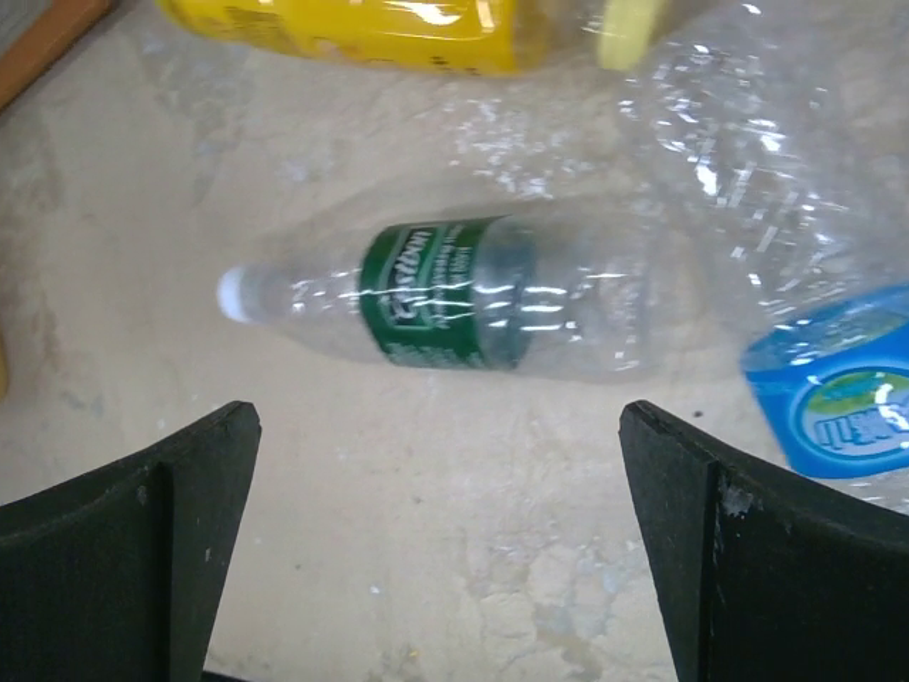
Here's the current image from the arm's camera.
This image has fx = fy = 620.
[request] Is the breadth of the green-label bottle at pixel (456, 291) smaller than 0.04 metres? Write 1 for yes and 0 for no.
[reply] 0
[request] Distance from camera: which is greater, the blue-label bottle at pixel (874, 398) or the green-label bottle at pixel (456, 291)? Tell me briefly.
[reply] The green-label bottle, it's more distant.
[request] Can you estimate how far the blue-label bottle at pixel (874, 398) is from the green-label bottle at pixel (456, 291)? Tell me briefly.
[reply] 0.14 metres
